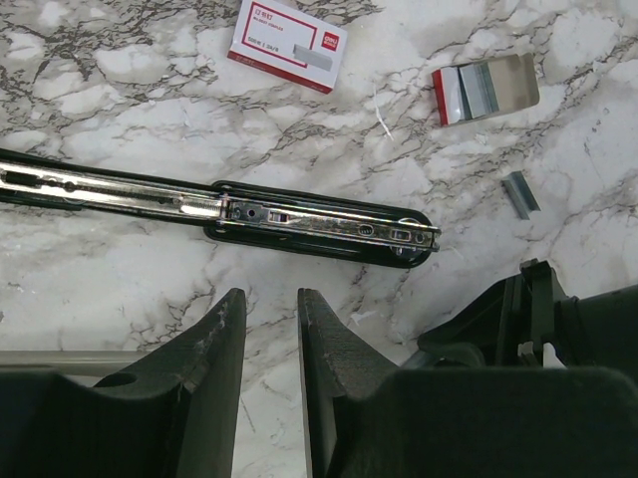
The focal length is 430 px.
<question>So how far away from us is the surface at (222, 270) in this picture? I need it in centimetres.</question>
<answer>27.0cm</answer>
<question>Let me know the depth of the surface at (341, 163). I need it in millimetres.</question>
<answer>291mm</answer>
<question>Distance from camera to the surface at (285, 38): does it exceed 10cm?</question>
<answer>Yes</answer>
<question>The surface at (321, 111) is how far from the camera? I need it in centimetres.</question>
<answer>28.5cm</answer>
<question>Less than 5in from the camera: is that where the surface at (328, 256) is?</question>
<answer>No</answer>
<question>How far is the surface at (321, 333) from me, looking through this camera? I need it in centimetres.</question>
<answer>10.0cm</answer>
